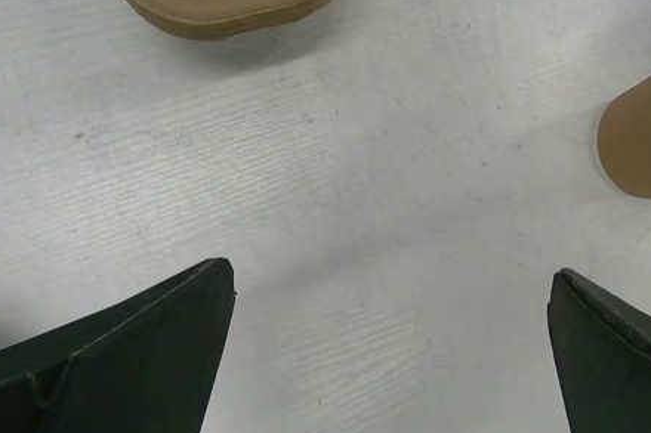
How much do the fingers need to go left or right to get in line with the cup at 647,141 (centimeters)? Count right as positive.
+11.7
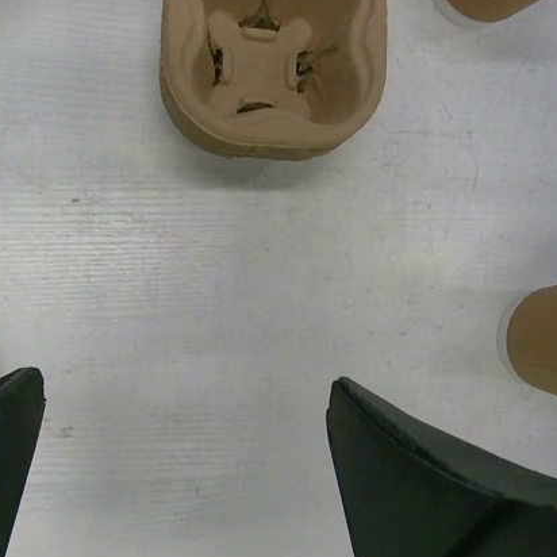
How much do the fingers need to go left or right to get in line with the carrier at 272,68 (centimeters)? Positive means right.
+4.0
